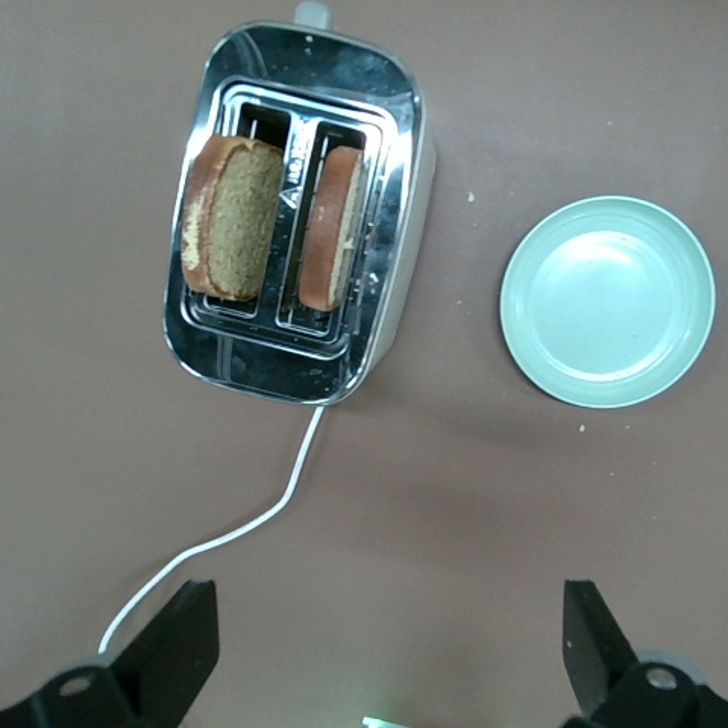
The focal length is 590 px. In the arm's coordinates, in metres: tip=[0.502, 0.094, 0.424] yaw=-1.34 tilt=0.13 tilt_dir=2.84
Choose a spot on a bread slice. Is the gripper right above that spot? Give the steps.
Bread slice: pixel (231, 200)
Where the gripper would land: (448, 346)
Gap right in the image ≈ -0.127 m
Gap up in the image ≈ 0.127 m
Image right, in the arm's axes = (cos(yaw), sin(yaw)) = (cos(-1.34), sin(-1.34)) = (0.229, -0.973)
Image up, in the arm's axes = (-sin(yaw), cos(yaw)) = (0.973, 0.229)
Move = gap right · image right + gap up · image up = -0.127 · (0.229, -0.973) + 0.127 · (0.973, 0.229) = (0.094, 0.153) m
Target = tip + move = (0.502, 0.094) + (0.094, 0.153) = (0.596, 0.247) m
Length of the move = √(0.094² + 0.153²) = 0.180 m
Lined up (within 0.02 m)? 0.180 ≥ 0.02, so no
